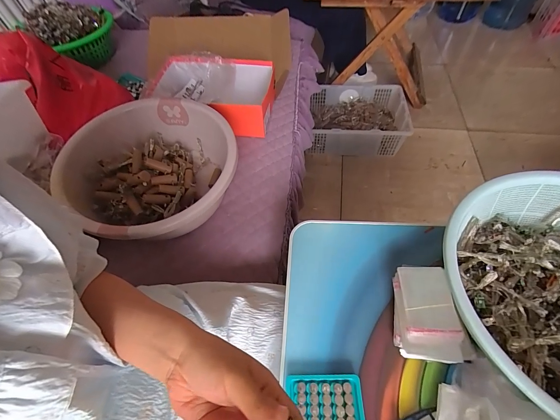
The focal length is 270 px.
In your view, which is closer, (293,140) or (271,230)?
(271,230)

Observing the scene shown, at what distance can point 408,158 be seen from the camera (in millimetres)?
1187

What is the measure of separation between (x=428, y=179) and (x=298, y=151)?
68.7 centimetres

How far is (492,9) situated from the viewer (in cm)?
141.5

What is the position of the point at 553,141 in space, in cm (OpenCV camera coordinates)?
(111.9, -28.0, 111.5)

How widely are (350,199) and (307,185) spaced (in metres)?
0.197

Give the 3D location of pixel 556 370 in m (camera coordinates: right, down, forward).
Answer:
(0.318, 0.185, 0.313)

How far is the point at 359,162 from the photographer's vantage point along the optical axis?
48.19 inches

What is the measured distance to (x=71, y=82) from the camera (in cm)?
64.7

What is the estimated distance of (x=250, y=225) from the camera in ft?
1.932

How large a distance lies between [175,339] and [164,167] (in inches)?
16.29

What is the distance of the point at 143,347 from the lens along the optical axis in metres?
0.251

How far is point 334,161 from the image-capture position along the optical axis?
4.073 feet

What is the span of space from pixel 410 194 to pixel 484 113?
2.246ft

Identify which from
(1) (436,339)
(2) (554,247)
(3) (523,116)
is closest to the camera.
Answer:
(1) (436,339)

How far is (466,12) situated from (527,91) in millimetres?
518

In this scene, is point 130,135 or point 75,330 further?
point 130,135

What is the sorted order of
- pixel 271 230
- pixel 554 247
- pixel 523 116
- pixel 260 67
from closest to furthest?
pixel 554 247 < pixel 271 230 < pixel 260 67 < pixel 523 116

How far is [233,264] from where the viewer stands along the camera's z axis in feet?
1.824

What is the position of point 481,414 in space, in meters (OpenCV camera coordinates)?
(0.229, 0.233, 0.310)

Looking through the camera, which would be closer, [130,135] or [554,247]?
[554,247]

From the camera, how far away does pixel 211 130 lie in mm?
630

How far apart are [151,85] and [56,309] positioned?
0.629 metres
